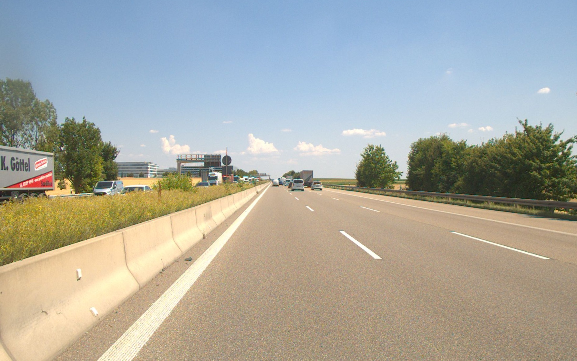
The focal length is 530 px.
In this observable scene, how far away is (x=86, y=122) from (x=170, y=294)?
67430 millimetres

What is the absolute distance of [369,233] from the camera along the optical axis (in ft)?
53.6

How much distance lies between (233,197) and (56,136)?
121ft

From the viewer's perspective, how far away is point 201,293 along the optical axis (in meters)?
7.34

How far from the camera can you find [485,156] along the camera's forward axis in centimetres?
4160

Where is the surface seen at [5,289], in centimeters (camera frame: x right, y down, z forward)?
(-221, 81, 414)

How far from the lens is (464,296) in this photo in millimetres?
7355

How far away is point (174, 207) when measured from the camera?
1269 cm

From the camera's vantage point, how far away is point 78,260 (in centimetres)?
564

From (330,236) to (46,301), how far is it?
10935mm

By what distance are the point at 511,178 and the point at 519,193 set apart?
61.7 inches

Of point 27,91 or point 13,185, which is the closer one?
point 13,185

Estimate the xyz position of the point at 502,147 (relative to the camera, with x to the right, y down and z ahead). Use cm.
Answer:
(1528, -221, 3785)

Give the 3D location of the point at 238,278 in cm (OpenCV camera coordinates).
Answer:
(-80, 150, 850)

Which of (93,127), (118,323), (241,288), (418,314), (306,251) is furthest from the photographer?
(93,127)

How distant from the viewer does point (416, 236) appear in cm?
1561

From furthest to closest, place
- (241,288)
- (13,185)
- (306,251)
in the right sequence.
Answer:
(13,185) → (306,251) → (241,288)

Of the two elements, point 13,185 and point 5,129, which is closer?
point 13,185

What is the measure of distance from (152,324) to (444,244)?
9529 mm

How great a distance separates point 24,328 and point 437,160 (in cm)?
4947

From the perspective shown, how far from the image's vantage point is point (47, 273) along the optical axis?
4.90 m

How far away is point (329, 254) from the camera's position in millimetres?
11442

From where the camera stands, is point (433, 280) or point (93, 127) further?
point (93, 127)
